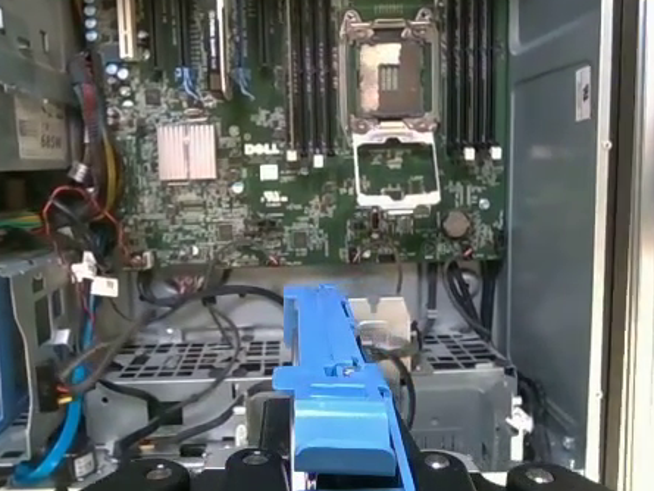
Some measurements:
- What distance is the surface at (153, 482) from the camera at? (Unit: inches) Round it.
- 4 inches.
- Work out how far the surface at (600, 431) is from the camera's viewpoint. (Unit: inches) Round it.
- Its depth is about 14 inches.
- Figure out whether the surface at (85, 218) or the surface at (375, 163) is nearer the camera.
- It's the surface at (85, 218).
